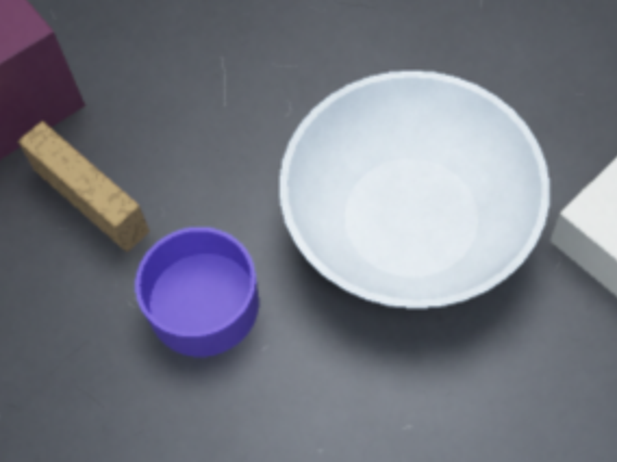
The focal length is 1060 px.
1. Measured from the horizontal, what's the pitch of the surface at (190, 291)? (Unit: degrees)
0°
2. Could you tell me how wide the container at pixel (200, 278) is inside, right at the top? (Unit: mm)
46 mm
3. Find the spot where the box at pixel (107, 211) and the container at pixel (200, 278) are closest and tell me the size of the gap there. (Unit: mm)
18 mm
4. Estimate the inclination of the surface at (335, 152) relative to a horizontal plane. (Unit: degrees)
50°
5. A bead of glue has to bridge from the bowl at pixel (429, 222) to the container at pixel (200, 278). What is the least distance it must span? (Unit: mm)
20 mm
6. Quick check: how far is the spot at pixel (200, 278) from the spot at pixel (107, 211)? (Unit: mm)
49 mm
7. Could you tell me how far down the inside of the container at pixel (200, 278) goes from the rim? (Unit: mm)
22 mm
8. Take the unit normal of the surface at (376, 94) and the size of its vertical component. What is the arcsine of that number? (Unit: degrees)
24°
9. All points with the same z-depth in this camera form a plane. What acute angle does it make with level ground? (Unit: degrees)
27°
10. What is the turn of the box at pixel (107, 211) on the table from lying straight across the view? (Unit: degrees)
43°
